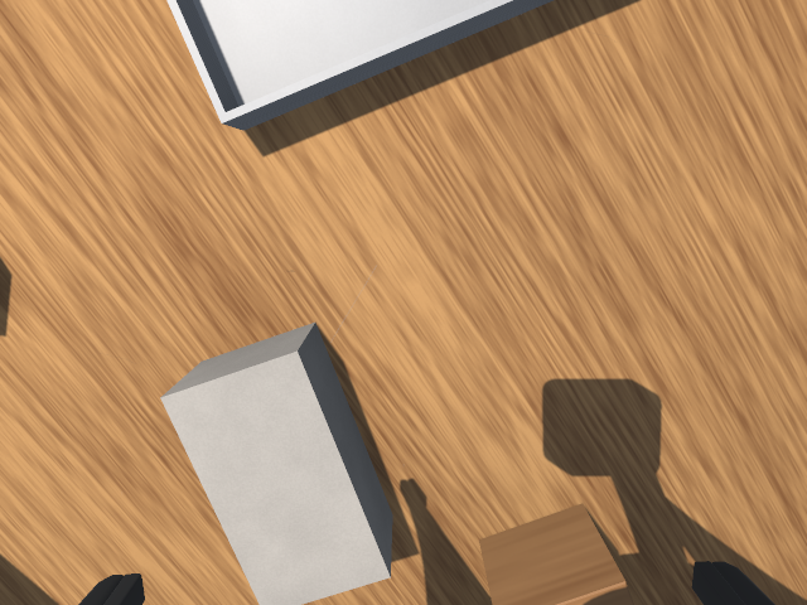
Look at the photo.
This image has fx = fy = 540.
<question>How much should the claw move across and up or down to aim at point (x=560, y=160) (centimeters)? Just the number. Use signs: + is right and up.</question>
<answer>(+5.3, +6.3)</answer>
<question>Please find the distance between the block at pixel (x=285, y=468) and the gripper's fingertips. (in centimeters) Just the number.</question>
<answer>11.1</answer>
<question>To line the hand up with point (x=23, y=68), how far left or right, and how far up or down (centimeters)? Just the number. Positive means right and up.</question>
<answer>(-13.2, +9.4)</answer>
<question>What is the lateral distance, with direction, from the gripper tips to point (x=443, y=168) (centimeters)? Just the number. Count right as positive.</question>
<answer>+1.2</answer>
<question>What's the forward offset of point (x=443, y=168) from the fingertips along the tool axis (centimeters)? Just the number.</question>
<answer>13.2</answer>
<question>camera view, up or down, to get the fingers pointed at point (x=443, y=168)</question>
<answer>up</answer>
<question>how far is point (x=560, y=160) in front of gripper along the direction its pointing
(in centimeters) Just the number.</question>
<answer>13.2</answer>
